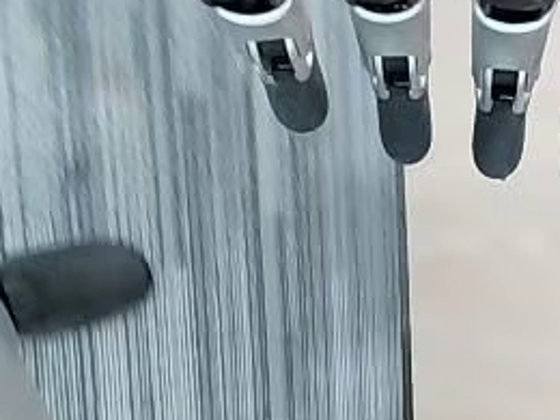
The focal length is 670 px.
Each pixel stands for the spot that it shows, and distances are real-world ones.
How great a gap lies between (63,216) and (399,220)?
0.960ft

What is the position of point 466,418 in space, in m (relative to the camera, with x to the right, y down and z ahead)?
(0.161, 0.183, 0.562)

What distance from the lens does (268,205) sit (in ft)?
2.114

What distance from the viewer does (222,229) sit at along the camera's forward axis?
0.632m

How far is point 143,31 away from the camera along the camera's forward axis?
62.8cm

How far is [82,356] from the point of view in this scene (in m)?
0.593

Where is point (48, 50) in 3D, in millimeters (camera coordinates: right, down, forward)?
(-169, -116, 609)

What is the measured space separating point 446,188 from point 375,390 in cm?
21.8

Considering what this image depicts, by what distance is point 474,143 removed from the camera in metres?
0.188

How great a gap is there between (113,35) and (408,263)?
31.7 cm

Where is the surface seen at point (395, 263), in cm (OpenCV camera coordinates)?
(11.3, 5.1, 67.2)

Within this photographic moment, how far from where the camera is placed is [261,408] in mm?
629

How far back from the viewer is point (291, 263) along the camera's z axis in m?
0.647

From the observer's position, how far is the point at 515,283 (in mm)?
475

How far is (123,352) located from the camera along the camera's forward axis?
1.975 ft

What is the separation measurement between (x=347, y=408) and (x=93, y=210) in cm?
28.3

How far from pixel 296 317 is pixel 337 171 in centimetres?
14.5
